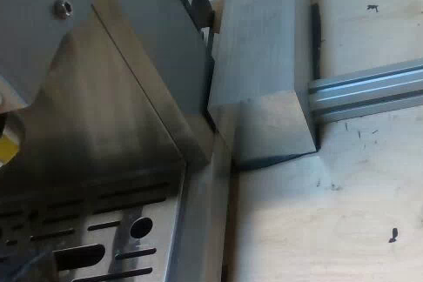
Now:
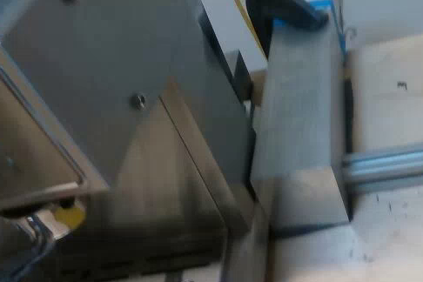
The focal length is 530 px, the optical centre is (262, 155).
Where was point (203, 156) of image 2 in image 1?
[151, 80]
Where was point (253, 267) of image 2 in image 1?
[214, 200]
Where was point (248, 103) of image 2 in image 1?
[206, 30]
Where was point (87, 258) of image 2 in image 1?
[36, 199]
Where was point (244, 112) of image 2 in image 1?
[201, 40]
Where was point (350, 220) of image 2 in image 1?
[317, 150]
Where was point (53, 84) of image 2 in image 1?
out of view
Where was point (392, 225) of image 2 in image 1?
[361, 153]
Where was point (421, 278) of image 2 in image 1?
[391, 205]
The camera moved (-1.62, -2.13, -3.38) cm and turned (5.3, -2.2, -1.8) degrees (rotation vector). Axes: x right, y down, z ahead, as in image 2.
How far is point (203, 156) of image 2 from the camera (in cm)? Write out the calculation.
Same point in image 1: (151, 80)
Lens distortion: small
Without the rotation = (151, 80) rotated by (-5.3, 2.2, 1.8) degrees = (175, 127)
Shift in y = 127 - 156 = -29 px
Pixels from centre = 127 - 155 = -28 px
Depth = (focal length × move down - pixels from centre × move ahead) / shift = (530 × (-2.13) - (-28) × (-3.38)) / (-29) = (-1128.9 - 94.64) / (-29) = -1223.54 / (-29) = 42.2 cm
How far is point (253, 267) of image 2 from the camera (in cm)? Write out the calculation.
Same point in image 1: (214, 200)
Lens distortion: small
Without the rotation = (214, 200) rotated by (-5.3, 2.2, 1.8) degrees = (232, 248)
Shift in x = 232 - 253 = -21 px
Pixels from centre = 232 - 262 = -30 px
Depth = (focal length × move right - pixels from centre × move ahead) / shift = (530 × (-1.62) - (-30) × (-3.38)) / (-21) = (-858.6 - 101.4) / (-21) = -960 / (-21) = 45.7 cm
